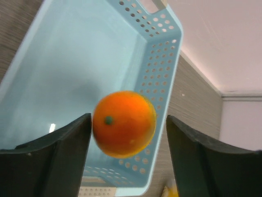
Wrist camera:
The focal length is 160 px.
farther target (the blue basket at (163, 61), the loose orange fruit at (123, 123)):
blue basket
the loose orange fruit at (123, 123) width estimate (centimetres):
5.6
